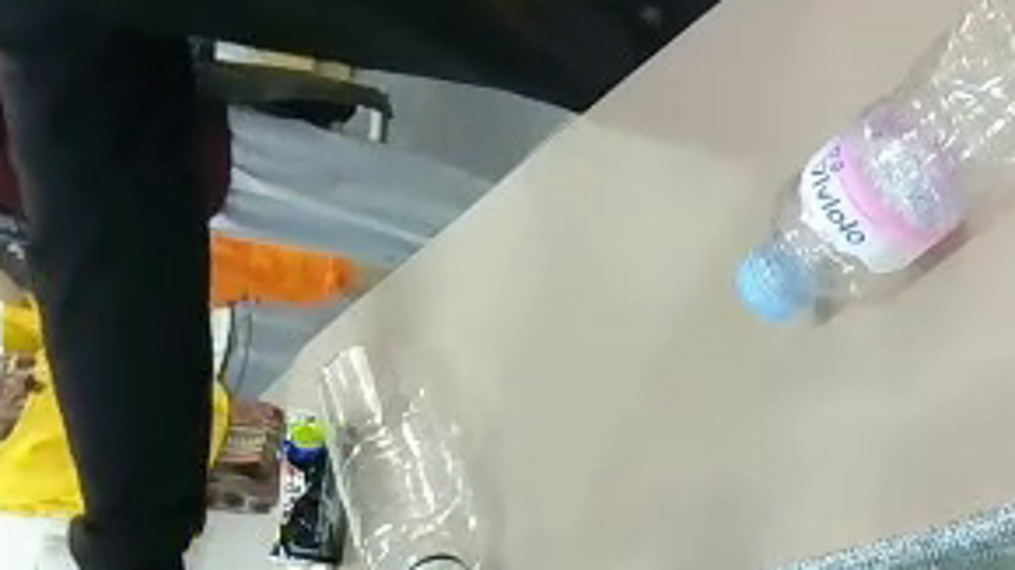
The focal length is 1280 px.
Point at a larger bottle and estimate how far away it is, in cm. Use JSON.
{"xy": [992, 106], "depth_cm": 41.7}
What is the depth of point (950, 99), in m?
0.418
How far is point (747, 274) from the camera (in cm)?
52.7
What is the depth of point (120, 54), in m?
0.764
